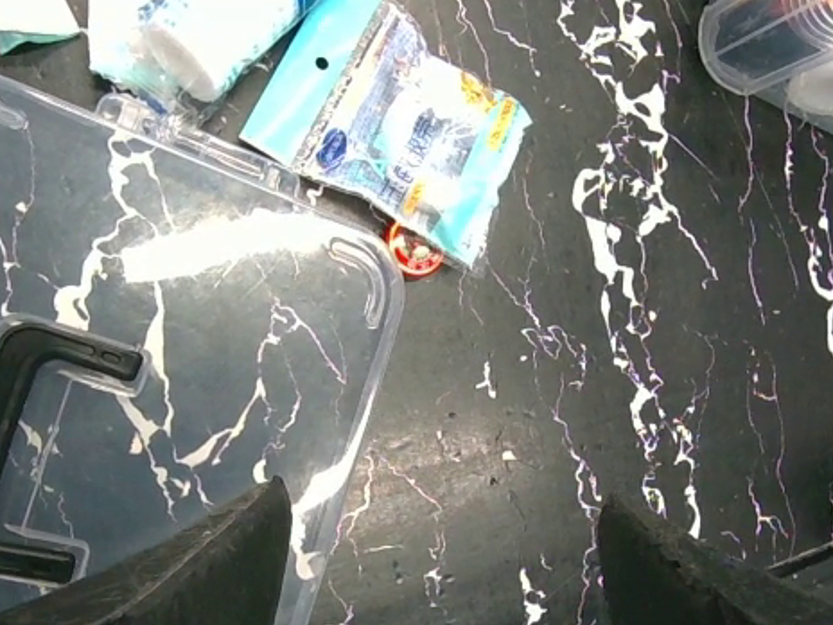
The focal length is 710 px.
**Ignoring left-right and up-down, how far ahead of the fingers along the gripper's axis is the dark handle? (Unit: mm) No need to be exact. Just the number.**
73

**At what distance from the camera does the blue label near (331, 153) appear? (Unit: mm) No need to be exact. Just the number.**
259

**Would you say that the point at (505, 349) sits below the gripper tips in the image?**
no

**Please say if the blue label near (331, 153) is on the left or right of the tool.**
left

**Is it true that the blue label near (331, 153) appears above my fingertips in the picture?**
yes

